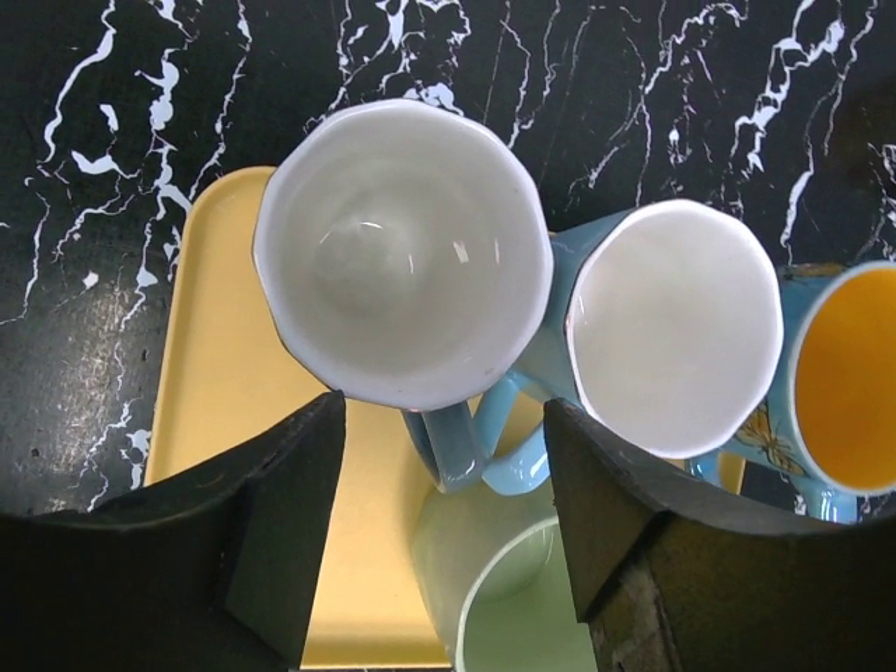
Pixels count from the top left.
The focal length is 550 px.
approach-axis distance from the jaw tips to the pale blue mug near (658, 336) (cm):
3.3
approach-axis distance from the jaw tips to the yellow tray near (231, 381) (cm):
6.0
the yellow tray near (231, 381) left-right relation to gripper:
left
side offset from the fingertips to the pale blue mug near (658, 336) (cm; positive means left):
-6.9
